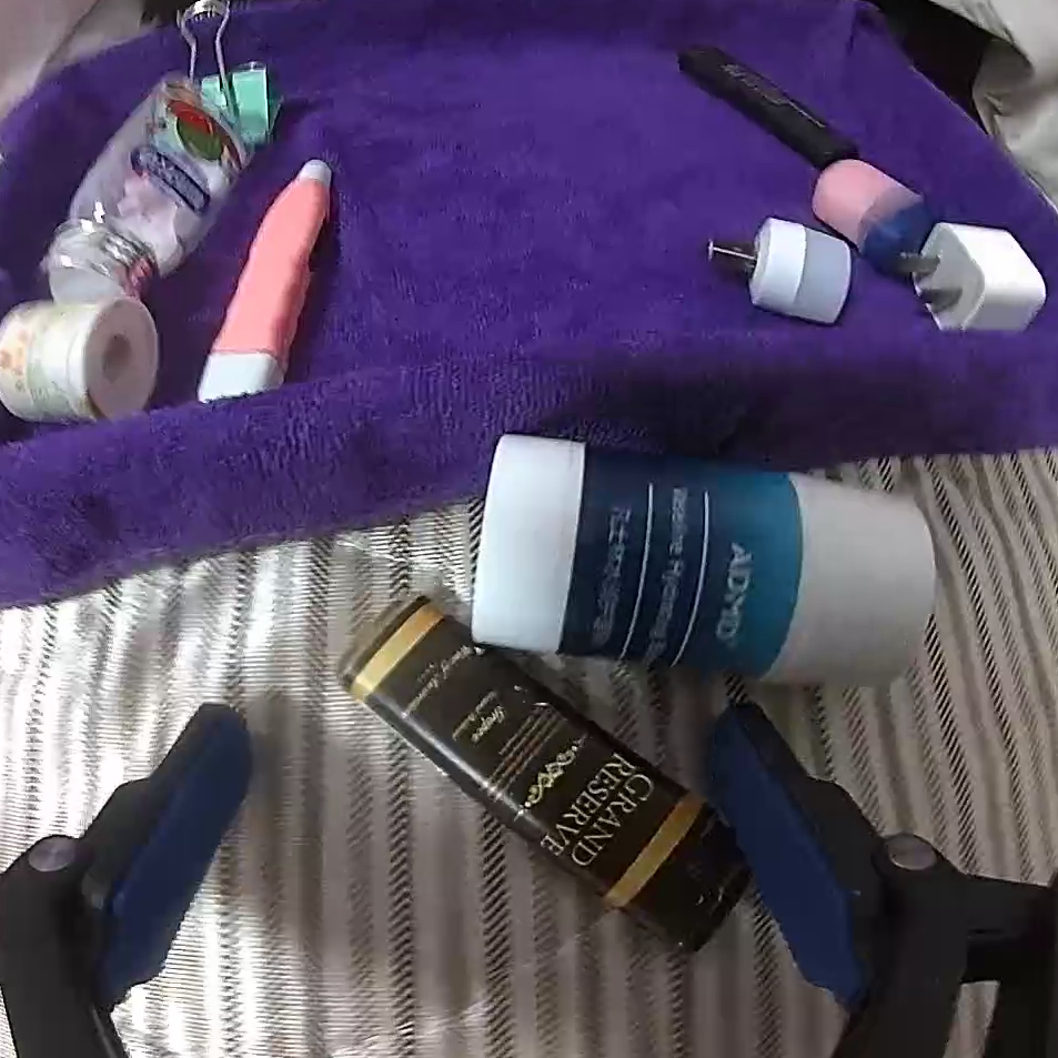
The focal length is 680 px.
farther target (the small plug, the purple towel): The purple towel
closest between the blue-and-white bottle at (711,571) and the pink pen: The blue-and-white bottle
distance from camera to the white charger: 5 in
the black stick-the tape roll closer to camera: The tape roll
